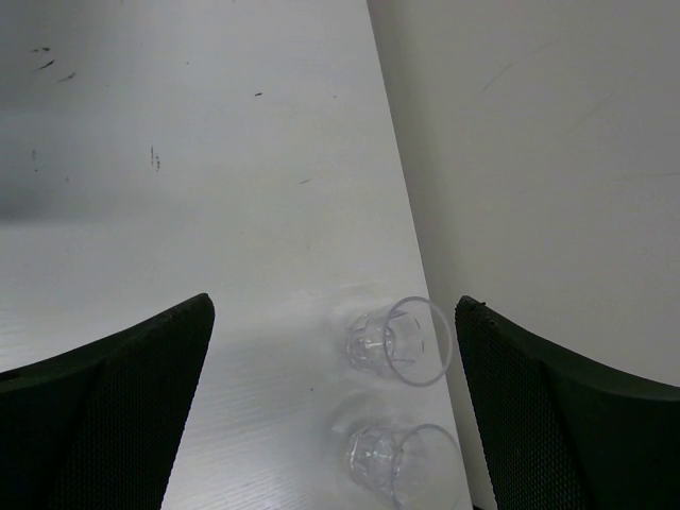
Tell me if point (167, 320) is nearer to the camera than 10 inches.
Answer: yes
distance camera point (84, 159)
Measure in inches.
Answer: about 10.9 inches
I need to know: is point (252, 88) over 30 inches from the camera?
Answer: no
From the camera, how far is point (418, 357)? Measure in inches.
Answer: about 14.9 inches
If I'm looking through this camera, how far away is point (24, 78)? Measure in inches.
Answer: about 10.6 inches
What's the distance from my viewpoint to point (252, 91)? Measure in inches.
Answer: about 13.9 inches
